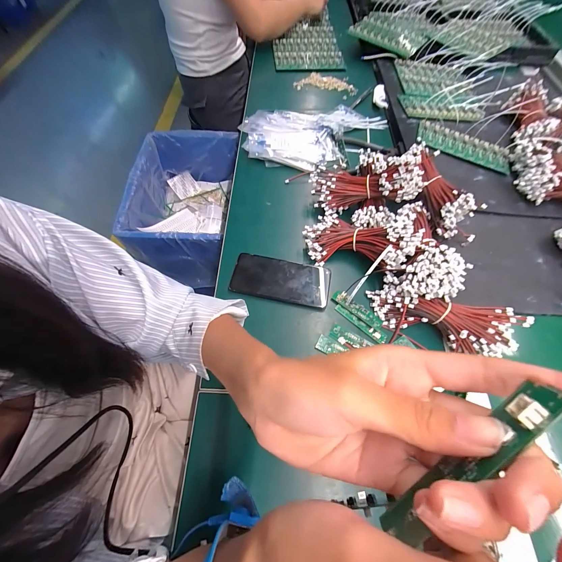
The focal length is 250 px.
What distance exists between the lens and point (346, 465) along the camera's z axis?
0.385 ft

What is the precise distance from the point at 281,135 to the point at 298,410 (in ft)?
1.793

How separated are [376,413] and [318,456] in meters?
0.041

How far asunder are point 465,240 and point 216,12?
0.861 meters

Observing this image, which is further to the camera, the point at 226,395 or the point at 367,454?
the point at 226,395

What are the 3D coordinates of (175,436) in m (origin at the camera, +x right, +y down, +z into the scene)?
(-0.180, 0.265, 0.432)

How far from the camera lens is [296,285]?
15.71 inches

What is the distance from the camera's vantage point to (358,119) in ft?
1.941

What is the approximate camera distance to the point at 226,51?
78.7 cm

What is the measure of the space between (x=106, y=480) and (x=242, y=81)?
1103mm

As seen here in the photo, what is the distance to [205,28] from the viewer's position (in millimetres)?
711

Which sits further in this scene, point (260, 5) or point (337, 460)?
point (260, 5)

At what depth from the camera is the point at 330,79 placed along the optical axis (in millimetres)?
655

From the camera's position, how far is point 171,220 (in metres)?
0.750

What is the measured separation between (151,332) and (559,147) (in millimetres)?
779

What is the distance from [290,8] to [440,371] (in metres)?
1.048

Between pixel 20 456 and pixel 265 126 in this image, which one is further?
pixel 265 126

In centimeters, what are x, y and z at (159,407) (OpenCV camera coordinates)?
(-21.7, 22.6, 45.3)

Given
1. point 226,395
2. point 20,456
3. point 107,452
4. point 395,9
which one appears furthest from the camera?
point 395,9

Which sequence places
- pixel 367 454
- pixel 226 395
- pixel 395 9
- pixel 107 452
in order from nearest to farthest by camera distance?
pixel 367 454
pixel 226 395
pixel 107 452
pixel 395 9

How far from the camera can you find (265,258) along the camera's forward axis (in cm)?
42.1

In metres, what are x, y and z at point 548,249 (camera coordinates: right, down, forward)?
(0.472, -0.056, 0.448)

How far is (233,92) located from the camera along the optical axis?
2.762ft
